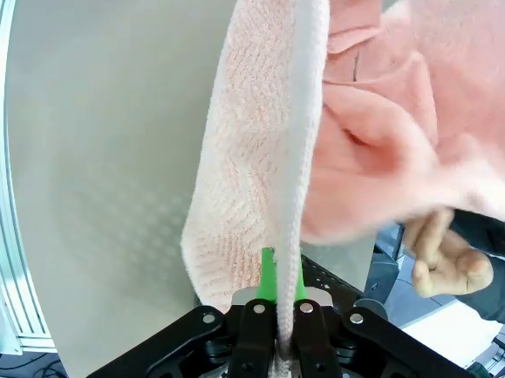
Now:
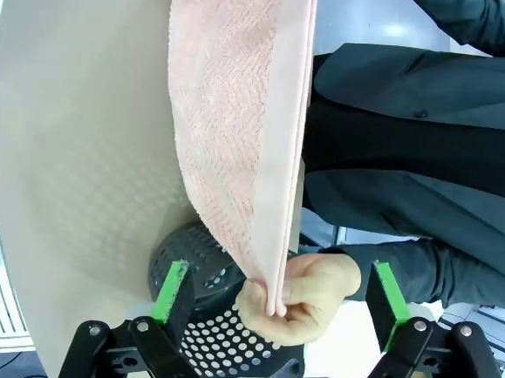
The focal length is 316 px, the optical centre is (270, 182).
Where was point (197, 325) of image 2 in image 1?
hidden
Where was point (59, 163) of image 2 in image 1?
[90, 165]
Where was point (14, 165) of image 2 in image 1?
[36, 166]
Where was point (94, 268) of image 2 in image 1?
[130, 285]
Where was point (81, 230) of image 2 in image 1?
[116, 243]
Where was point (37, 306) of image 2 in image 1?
[63, 320]
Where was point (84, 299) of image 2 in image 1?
[117, 316]
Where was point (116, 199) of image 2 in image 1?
[159, 209]
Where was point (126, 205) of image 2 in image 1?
[170, 218]
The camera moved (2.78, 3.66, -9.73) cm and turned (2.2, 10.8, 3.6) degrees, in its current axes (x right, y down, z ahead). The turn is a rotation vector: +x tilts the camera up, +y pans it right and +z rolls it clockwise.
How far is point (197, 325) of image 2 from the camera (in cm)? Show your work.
In image 1: hidden, so can't triangulate
Depth ~ 57.1 cm
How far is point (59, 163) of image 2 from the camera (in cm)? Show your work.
In image 1: (90, 165)
Lens distortion: too large to triangulate
Depth ~ 40.2 cm
